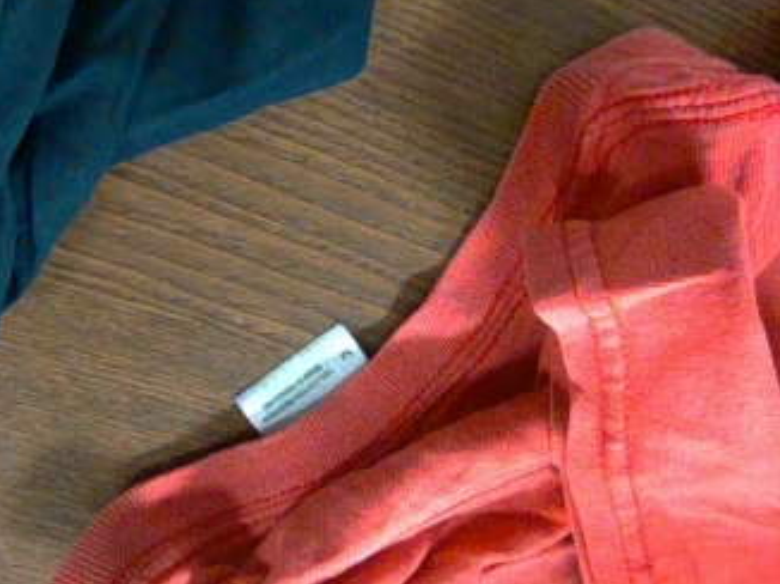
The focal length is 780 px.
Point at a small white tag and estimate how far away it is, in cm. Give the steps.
Pixel: (314, 369)
Endpoints: (249, 420), (355, 343)
Size in the image = √((355 - 249)² + (420 - 343)²) = 131 px
True size ≈ 3.3 cm
Depth = focal length · true size / size in the image = 780 · 3.3 / 131 = 19.6 cm
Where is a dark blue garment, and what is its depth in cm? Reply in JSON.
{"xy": [27, 75], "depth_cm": 13.8}
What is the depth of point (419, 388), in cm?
20.0
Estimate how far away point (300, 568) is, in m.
0.19
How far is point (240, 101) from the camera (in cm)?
16.0
